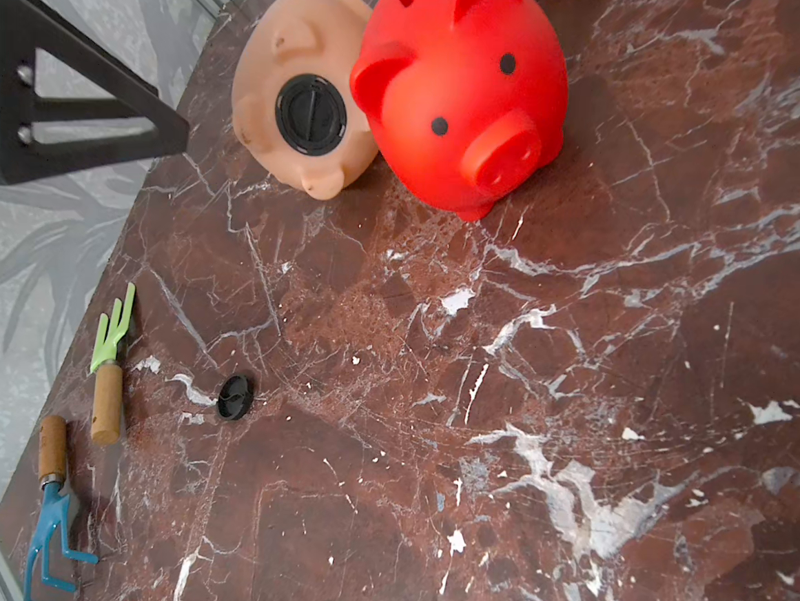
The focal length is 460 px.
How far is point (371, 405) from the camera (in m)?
0.289
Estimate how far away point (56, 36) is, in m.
0.181
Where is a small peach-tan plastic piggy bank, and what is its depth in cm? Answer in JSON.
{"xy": [297, 118], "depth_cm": 29.7}
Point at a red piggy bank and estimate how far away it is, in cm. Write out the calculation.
Position in the image: (458, 77)
Endpoints: (372, 132), (554, 35)
Apparent span = sqrt((554 - 372)^2 + (132 - 35)^2) = 206 px
Actual span: about 9.3 cm
Distance = focal length * actual span / apparent span = 460 * 9.3 / 206 = 20.8 cm
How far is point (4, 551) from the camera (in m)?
0.508
